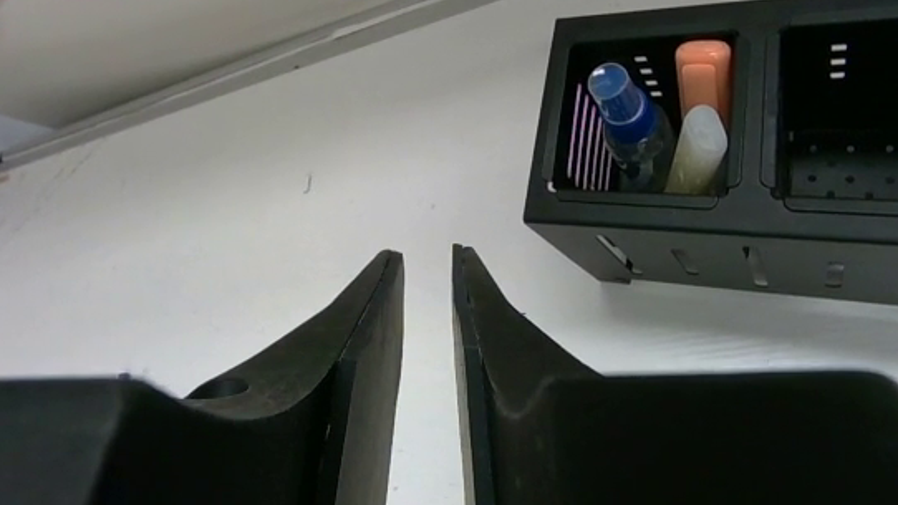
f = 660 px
To land on the blue cap at 630,120, should the black organiser box at 842,232 move up or down on screen?
up
what sideways direction should the black organiser box at 842,232 move in to be centred in the image horizontally?
left
which way should the blue cap at 630,120 move sideways to be horizontally centered in the image? one word please.
left
Does the blue cap at 630,120 measure narrower than 8 mm?
no
